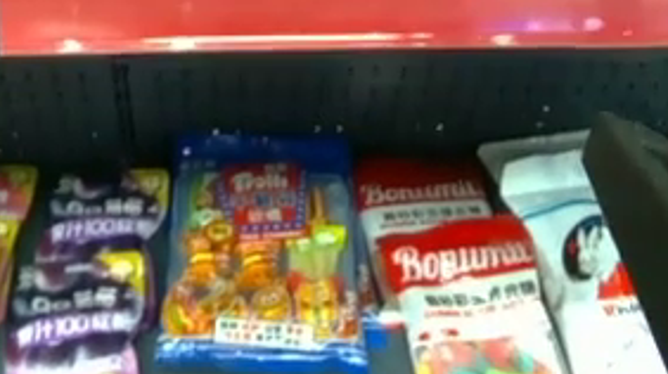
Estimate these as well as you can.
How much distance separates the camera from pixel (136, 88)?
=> 68.1 cm.
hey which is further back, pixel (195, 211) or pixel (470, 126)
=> Pixel (470, 126).
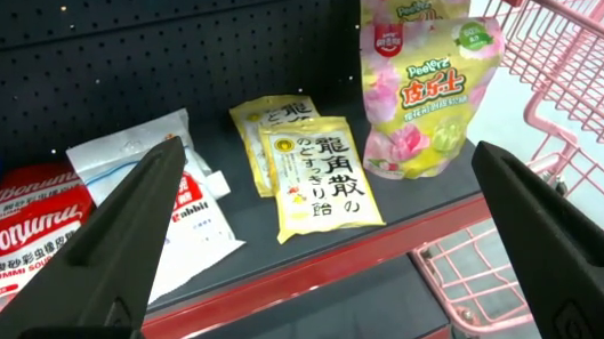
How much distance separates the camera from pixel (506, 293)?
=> 92.9 cm.
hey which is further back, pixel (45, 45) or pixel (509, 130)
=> Pixel (509, 130).
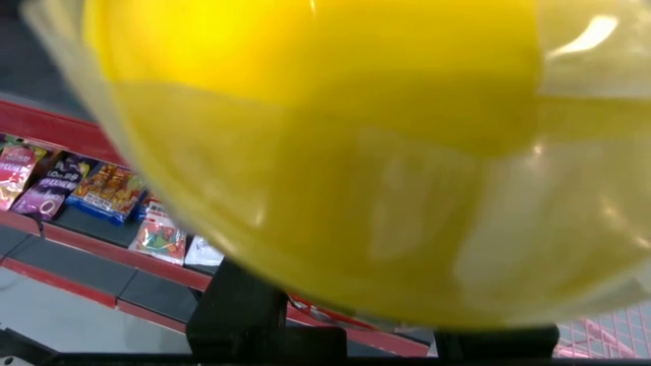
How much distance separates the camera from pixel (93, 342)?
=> 105.5 cm.
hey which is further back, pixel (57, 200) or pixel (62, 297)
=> Pixel (62, 297).
